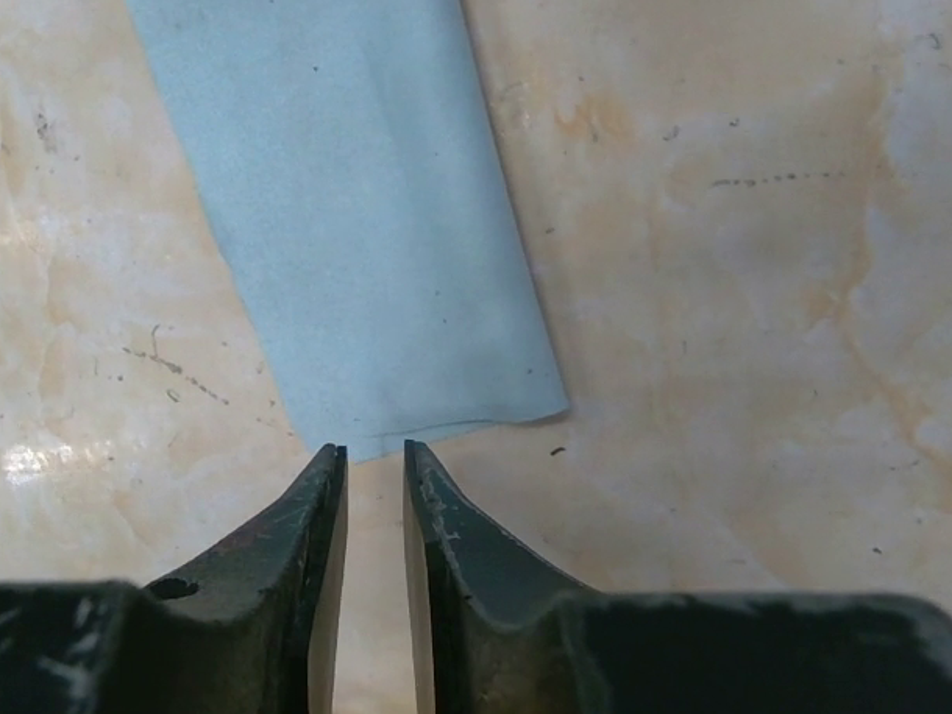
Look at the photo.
the light blue cloth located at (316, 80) L/R of the fingertips - left
fingers to the light blue cloth forward along the gripper's pointing direction - 6 centimeters
